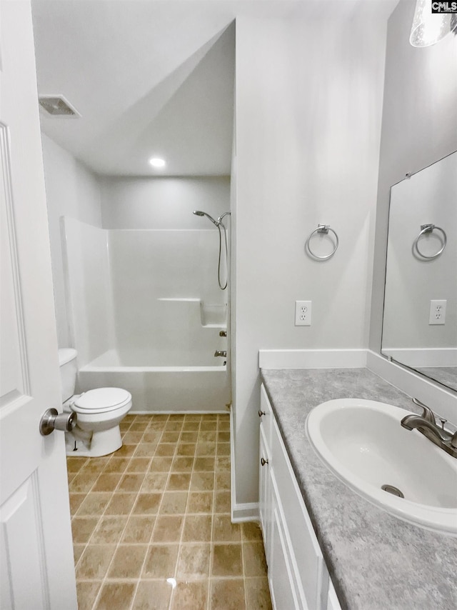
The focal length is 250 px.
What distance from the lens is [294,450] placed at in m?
0.67

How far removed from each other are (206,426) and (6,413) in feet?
6.41

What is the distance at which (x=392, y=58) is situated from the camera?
3.58ft

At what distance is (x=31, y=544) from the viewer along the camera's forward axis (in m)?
0.62

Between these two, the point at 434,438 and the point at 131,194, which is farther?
the point at 131,194

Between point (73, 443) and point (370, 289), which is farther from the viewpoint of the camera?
point (73, 443)

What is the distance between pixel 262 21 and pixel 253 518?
2.46m

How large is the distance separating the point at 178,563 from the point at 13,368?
1.27 metres

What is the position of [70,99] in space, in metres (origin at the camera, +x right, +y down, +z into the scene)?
(-1.03, -1.34, 1.62)

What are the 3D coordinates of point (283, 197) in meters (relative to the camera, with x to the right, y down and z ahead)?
(0.26, -0.51, 1.19)

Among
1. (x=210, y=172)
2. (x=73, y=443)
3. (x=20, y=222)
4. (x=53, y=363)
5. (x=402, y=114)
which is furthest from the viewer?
(x=210, y=172)

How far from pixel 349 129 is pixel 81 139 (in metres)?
2.12

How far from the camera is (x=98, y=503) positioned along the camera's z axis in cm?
151

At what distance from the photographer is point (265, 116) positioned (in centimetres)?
114

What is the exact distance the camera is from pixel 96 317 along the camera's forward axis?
2.70 m

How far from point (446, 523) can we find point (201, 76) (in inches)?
81.3

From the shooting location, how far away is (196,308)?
121 inches

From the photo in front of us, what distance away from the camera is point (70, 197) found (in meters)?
2.33

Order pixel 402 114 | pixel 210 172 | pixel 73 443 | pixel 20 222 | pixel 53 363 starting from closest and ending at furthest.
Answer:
pixel 20 222 < pixel 53 363 < pixel 402 114 < pixel 73 443 < pixel 210 172

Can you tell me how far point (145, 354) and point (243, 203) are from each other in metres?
2.45

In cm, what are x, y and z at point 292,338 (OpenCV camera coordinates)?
(33, 17, 127)

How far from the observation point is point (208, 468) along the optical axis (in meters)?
1.77

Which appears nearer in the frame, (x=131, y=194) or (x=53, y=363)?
(x=53, y=363)
